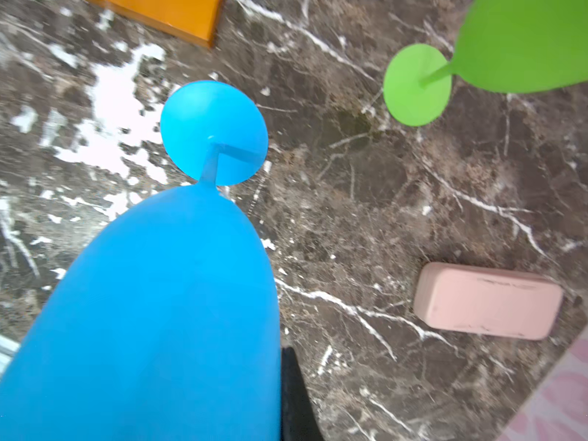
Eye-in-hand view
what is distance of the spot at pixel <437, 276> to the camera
285 mm
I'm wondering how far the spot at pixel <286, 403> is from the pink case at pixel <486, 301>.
317 mm
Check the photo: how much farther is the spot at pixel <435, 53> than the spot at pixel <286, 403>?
201 mm
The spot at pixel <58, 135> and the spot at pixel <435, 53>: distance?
385 mm
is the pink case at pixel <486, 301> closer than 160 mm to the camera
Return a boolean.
false
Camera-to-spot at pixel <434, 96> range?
275 mm
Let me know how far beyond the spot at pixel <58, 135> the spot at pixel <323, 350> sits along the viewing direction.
87 mm
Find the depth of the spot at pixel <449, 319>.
293 mm
